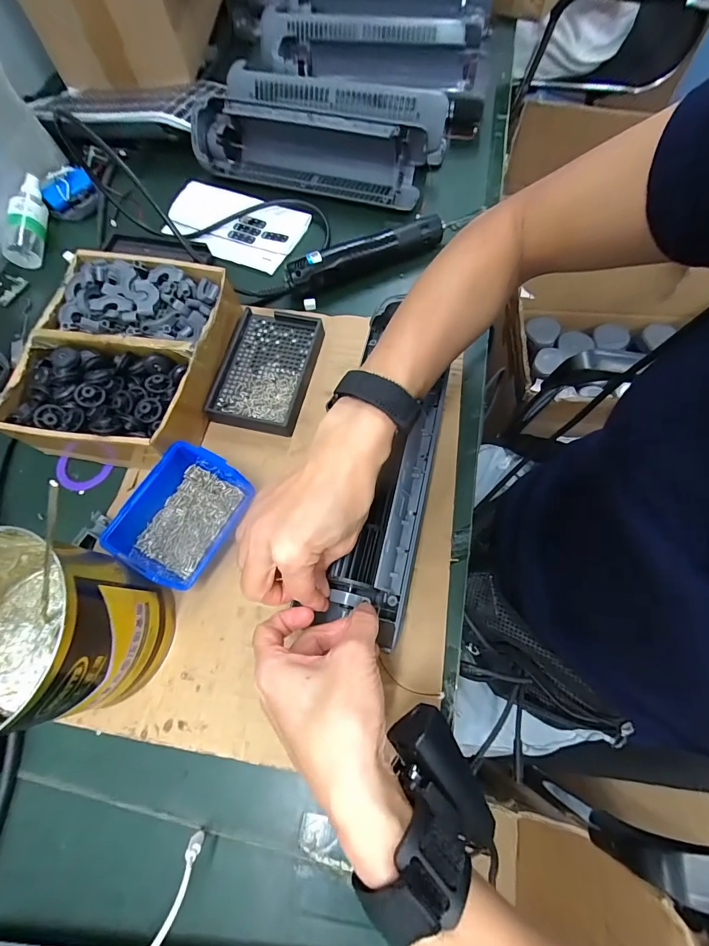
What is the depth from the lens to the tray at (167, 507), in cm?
34.6
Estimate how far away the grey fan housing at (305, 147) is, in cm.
51.6
